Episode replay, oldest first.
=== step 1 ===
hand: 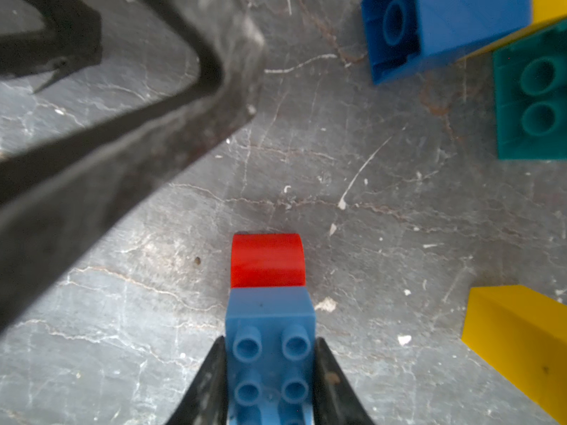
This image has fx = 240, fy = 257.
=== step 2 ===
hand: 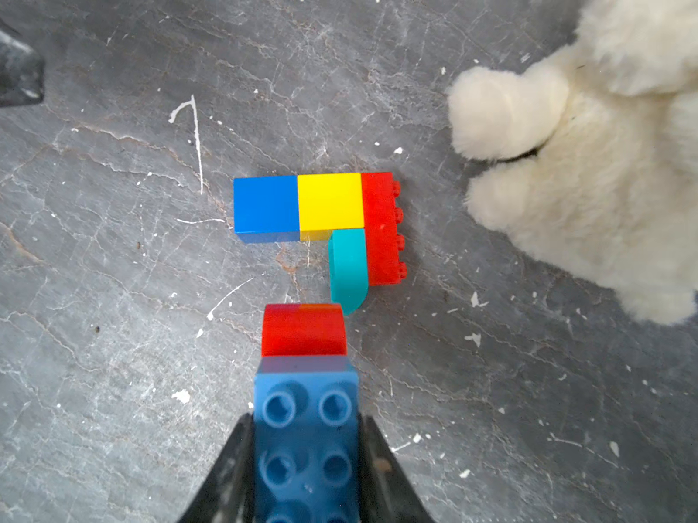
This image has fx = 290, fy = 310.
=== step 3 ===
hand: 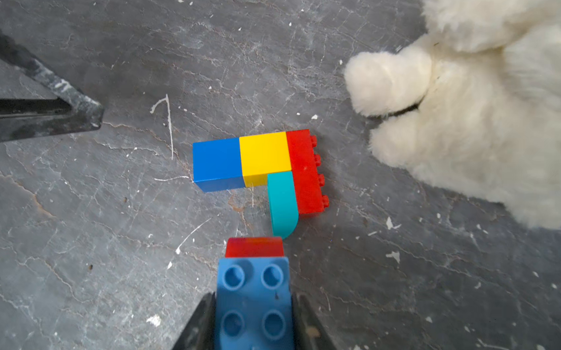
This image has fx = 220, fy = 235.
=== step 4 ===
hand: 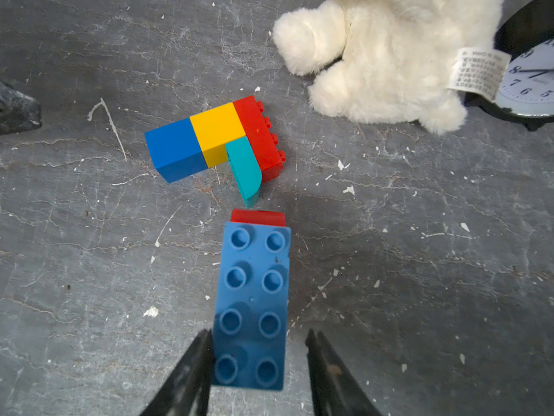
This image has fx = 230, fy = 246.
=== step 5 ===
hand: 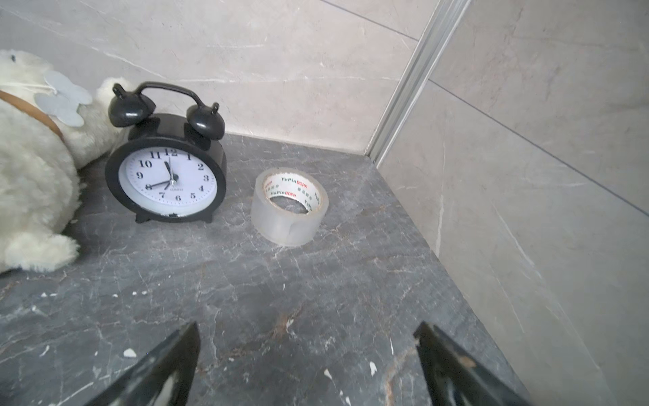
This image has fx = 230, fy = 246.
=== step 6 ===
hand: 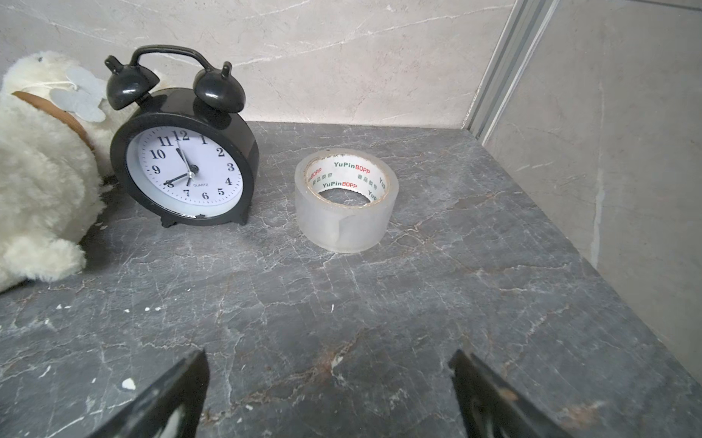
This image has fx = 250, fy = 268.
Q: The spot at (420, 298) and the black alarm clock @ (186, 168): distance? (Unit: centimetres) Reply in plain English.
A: roughly 21.8 cm
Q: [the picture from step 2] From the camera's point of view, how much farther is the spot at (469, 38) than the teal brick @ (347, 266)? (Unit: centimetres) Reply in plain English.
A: It's 6.4 cm farther away.
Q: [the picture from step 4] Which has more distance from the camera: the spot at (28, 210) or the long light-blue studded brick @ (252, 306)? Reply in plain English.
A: The spot at (28, 210) sits farther back.
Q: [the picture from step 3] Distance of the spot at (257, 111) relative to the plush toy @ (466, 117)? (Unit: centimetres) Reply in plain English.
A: Roughly 15.6 cm in a straight line.
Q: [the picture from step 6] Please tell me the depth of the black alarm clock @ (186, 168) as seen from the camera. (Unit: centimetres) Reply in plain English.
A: Approximately 20.2 cm.
